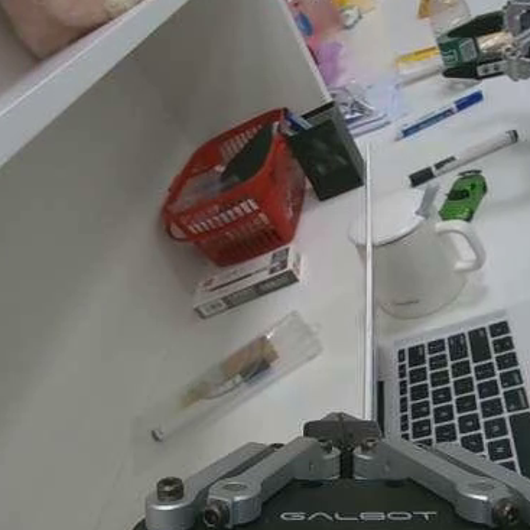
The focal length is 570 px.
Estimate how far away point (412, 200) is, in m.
0.533
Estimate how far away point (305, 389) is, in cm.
55.8
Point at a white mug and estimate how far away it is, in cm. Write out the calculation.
Position in the image: (422, 266)
Edges: (372, 254), (484, 250)
Span in the image = √((484 - 372)² + (254 - 250)²) = 112 px
True span ≈ 10.0 cm
Depth = focal length · true span / span in the image = 570 · 10.0 / 112 = 50.9 cm
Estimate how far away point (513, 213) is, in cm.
60.5
